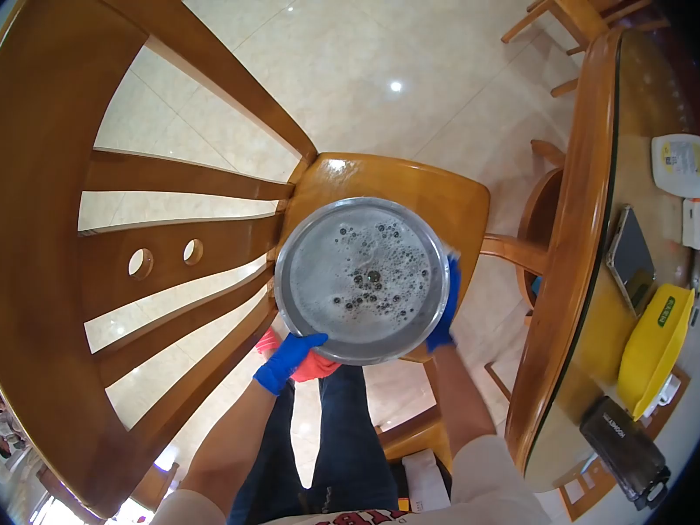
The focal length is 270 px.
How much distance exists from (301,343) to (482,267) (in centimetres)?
92.6

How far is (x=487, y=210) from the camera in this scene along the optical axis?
49.3 cm

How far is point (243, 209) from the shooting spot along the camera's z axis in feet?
2.922

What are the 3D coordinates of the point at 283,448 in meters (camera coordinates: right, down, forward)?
(-0.155, 0.467, 0.541)

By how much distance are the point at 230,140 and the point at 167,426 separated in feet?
2.848

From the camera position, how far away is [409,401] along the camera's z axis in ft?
3.710

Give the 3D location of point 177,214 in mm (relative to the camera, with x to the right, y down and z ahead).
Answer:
(-678, -189, 896)

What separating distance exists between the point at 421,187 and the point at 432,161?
0.479 meters

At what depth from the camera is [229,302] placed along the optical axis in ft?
1.149

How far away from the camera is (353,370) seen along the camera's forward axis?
0.702 meters

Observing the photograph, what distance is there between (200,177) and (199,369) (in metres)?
0.251

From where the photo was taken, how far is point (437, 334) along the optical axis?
0.518 m

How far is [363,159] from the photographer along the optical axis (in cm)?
48.3

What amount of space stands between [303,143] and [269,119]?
122 millimetres

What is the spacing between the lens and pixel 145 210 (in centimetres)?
85.9

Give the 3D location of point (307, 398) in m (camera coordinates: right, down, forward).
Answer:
(-0.192, 0.641, 1.148)

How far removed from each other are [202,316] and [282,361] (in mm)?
170

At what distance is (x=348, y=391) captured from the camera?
60.7 centimetres
